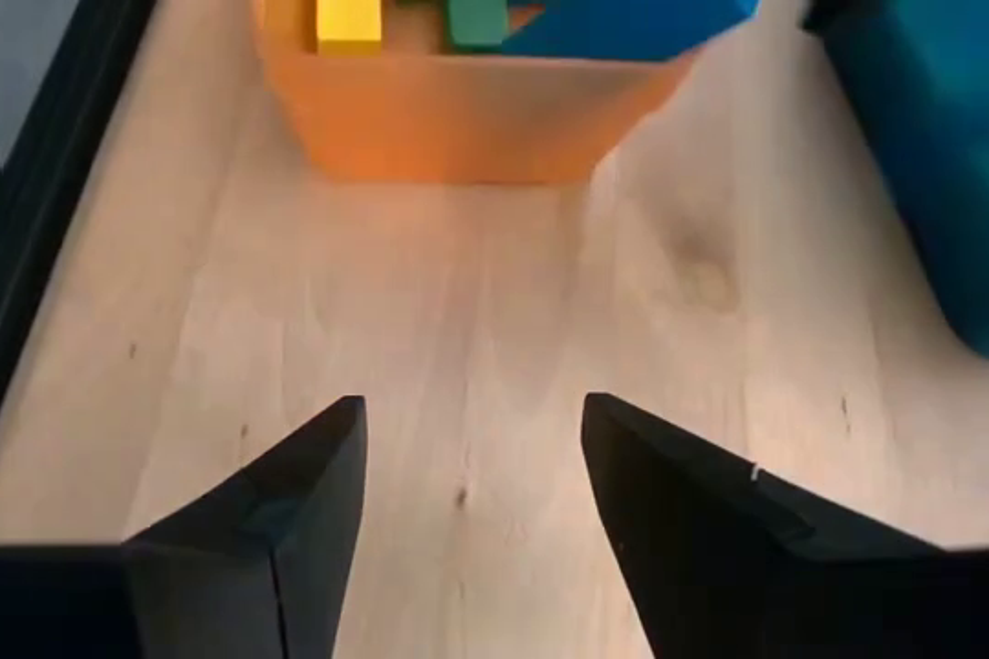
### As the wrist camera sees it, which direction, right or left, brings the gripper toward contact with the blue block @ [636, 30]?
Right.

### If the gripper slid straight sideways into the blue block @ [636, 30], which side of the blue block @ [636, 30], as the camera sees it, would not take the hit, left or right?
Right.

